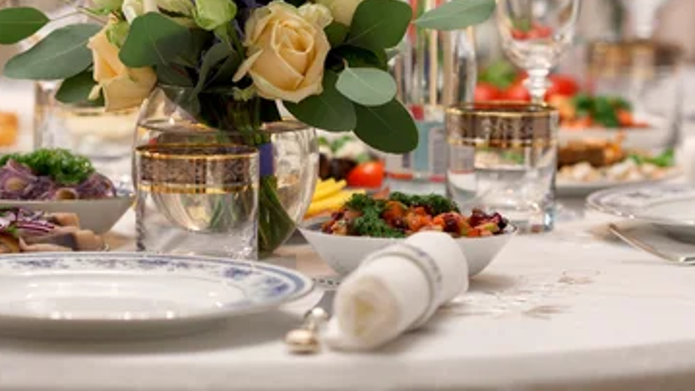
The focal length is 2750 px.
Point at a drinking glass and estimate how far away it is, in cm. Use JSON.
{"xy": [49, 0], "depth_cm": 213.1}
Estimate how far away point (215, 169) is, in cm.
181.3
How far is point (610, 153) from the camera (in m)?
2.313
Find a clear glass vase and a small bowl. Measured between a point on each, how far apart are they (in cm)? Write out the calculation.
Clear glass vase: pixel (250, 130), depth ≈ 188.7 cm
Small bowl: pixel (364, 246), depth ≈ 179.3 cm
Difference in the image plane ≈ 10.5 cm
Depth difference = 188.7 − 179.3 = 9.4 cm
Straight-line distance = √(difference in the image plane² + depth difference²) = √(10.5² + 9.4²) = 14.1 cm
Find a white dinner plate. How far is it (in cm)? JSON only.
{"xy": [90, 291], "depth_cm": 169.3}
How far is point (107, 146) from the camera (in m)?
2.343
